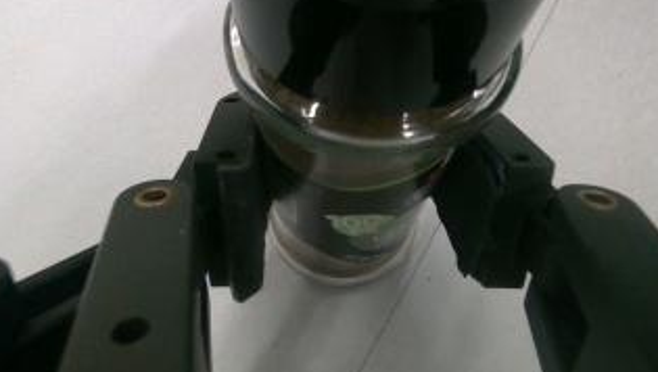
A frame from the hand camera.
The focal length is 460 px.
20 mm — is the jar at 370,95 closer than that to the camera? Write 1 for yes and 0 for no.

0

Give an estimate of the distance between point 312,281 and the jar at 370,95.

approx 86 mm

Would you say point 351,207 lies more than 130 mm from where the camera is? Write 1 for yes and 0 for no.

0

